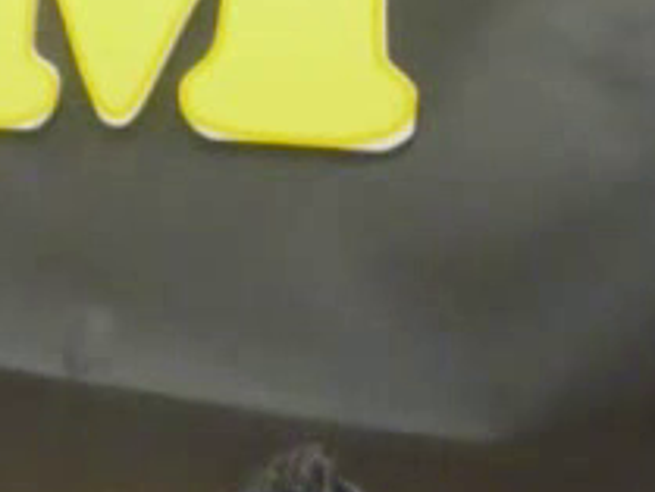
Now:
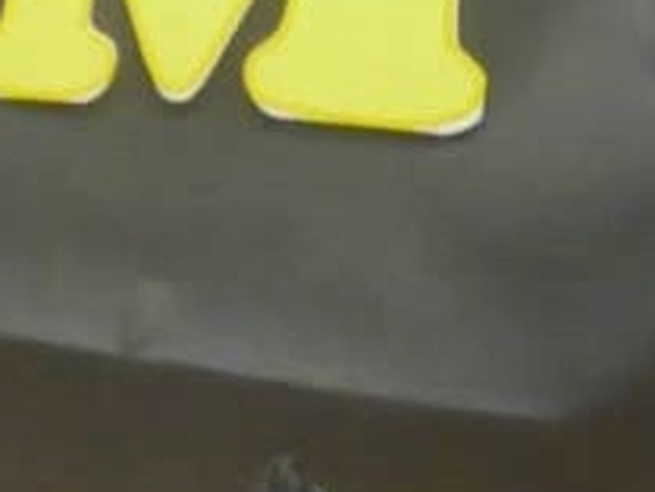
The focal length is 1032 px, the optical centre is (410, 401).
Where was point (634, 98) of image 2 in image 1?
[567, 106]
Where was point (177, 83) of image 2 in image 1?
[116, 107]
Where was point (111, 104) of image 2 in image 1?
[55, 130]
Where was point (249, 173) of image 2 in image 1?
[187, 196]
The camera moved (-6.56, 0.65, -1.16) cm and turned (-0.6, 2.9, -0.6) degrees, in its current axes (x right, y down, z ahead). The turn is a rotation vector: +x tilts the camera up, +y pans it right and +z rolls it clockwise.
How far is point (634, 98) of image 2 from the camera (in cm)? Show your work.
Same point in image 1: (567, 106)
Lens distortion: too large to triangulate
Depth by eye: about 55.1 cm
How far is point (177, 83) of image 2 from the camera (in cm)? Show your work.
Same point in image 1: (116, 107)
Lens distortion: too large to triangulate
Depth by eye: about 60.0 cm
